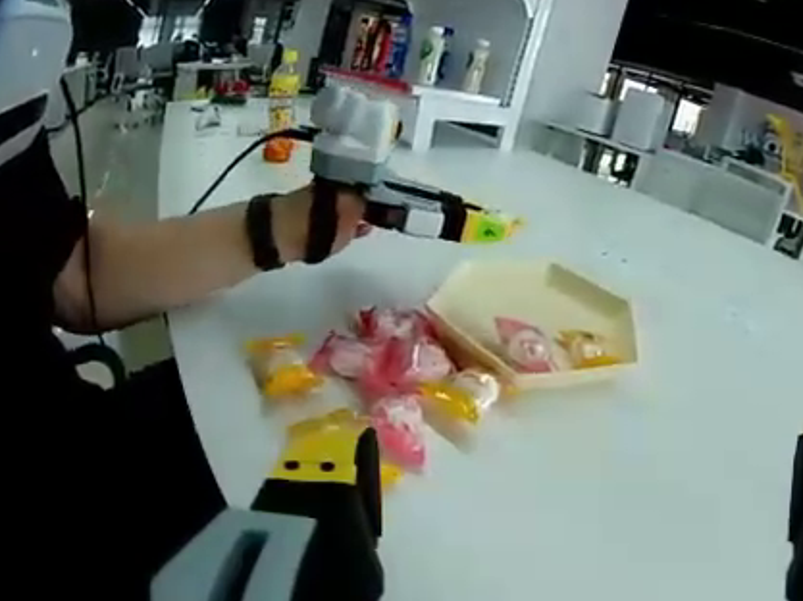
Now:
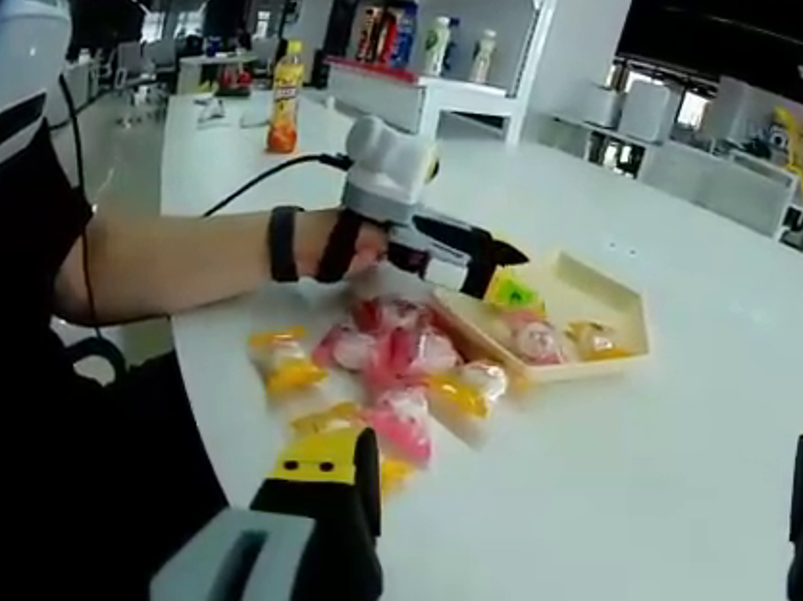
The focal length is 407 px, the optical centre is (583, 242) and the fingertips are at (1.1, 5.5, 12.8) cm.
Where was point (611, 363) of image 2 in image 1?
[601, 370]
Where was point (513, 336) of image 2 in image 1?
[503, 344]
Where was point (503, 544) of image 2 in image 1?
[496, 546]
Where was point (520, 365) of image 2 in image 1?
[511, 372]
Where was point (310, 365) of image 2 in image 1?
[307, 371]
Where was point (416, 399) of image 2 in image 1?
[410, 406]
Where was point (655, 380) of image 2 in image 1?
[647, 388]
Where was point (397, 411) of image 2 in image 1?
[391, 418]
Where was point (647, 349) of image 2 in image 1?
[636, 357]
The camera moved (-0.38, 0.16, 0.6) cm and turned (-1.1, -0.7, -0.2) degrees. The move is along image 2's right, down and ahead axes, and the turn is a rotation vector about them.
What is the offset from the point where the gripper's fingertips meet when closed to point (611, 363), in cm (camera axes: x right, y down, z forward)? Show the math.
Match in image 1: (601, 370)
Lens distortion: small
With the camera's turn undone = (601, 370) rotated by (1.1, 0.7, 0.2) degrees = (605, 362)
Shift in x = 605 - 611 = -6 px, too small to triangulate
Depth by eye ~ 31.5 cm
Right of the camera ~ 2.2 cm
Down from the camera ~ 9.7 cm
From the fingertips = (right, down, depth) - fingertips = (2.2, 9.7, 31.5) - (1.1, 5.5, 12.8) = (1.1, 4.2, 18.7) cm
Between the fingers? no
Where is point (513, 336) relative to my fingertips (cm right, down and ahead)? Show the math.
Match in image 1: (503, 344)
Lens distortion: small
With the camera's turn undone = (503, 344) rotated by (1.1, 0.7, 0.2) degrees = (508, 335)
Shift in x = 508 - 513 = -5 px, too small to triangulate
Depth by eye ~ 33.3 cm
Right of the camera ~ -5.9 cm
Down from the camera ~ 7.9 cm
From the fingertips = (right, down, depth) - fingertips = (-5.9, 7.9, 33.3) - (1.1, 5.5, 12.8) = (-7.0, 2.4, 20.5) cm
Between the fingers? no
